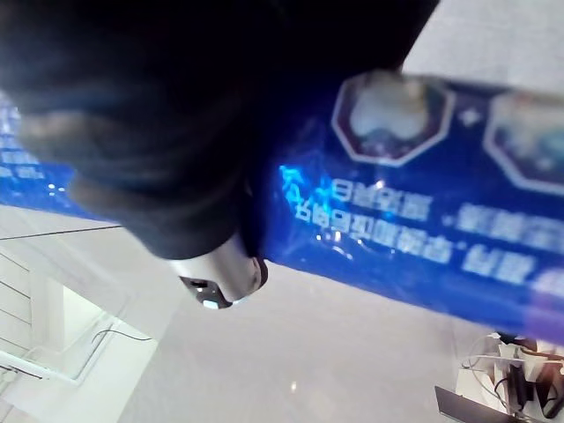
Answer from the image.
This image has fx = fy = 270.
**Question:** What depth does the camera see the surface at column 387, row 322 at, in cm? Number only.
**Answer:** 75.9

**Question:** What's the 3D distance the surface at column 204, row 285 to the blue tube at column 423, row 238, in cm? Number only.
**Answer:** 6.1

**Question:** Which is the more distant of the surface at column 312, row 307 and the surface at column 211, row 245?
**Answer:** surface at column 312, row 307

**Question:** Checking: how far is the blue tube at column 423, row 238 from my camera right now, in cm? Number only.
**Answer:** 6.3

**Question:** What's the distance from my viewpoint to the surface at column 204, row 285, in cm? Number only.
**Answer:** 8.1

